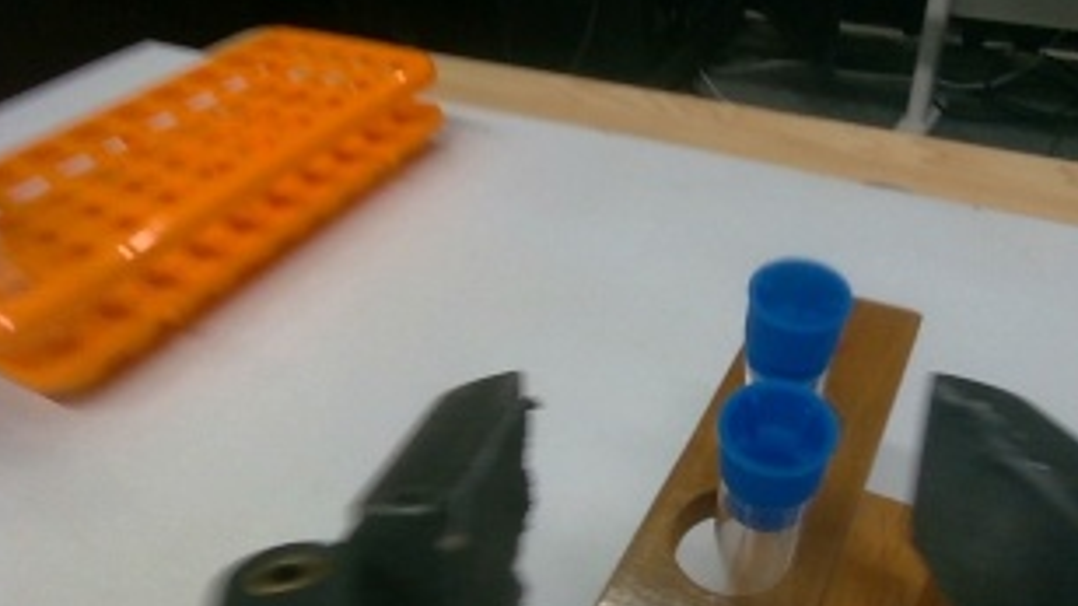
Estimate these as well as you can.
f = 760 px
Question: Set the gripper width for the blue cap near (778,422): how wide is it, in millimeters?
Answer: 15mm

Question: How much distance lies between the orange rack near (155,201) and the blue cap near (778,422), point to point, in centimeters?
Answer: 31.4cm

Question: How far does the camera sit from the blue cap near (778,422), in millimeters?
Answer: 106mm

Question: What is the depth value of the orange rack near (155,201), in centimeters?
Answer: 31.3cm

